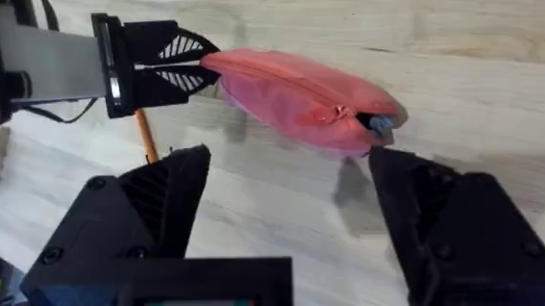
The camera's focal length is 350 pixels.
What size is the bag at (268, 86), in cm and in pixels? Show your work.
Physical size ≈ 22.2 cm
Endpoints: (201, 62), (390, 131)
Size in pixels = √((390 - 201)² + (131 - 62)²) = 201 px
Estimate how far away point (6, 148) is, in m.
0.691
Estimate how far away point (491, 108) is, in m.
0.350
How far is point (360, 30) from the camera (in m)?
0.416
